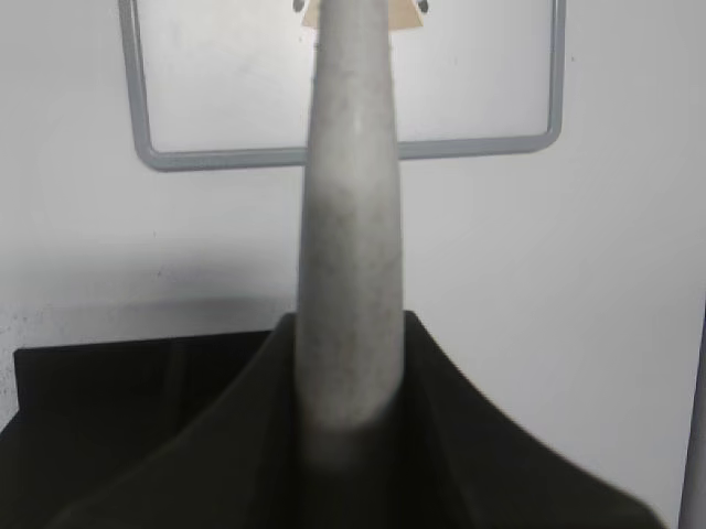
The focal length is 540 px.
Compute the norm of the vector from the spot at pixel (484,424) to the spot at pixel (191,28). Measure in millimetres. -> About 247 mm
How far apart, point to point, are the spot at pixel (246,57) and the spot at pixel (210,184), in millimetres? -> About 66 mm
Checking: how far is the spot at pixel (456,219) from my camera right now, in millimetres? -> About 308 mm
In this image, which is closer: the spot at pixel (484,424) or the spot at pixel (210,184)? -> The spot at pixel (484,424)
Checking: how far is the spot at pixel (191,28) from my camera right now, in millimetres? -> About 262 mm
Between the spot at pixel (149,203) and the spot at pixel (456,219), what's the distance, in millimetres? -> About 166 mm
